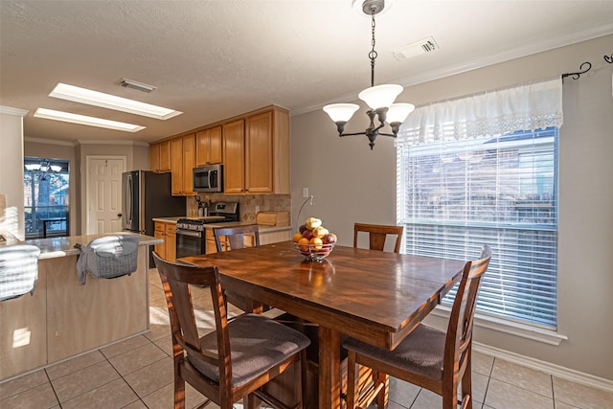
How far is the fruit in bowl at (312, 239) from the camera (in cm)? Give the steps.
Edges: (300, 225), (329, 255)
Physical size: about 24.0 cm
Apparent size = sqrt((329 - 300)^2 + (255 - 225)^2) = 42 px
Focal length: about 300 px
Distance from the camera = focal length * physical size / apparent size = 300 * 24.0 / 42 = 171.4 cm
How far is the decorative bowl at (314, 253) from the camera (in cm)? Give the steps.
Edges: (294, 245), (334, 245)
Physical size: about 23.6 cm
Apparent size = 334 - 294 = 40 px
Distance from the camera = focal length * physical size / apparent size = 300 * 23.6 / 40 = 177.0 cm
